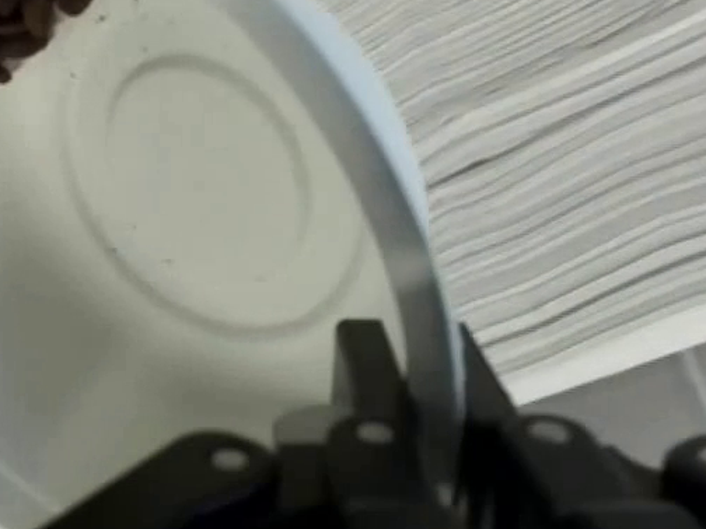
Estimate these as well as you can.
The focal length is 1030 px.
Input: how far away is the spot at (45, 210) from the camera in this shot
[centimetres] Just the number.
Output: 22.2
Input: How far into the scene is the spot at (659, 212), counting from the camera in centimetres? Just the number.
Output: 28.4
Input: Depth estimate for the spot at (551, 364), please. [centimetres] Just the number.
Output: 29.2
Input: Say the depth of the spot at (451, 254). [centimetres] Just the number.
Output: 30.7
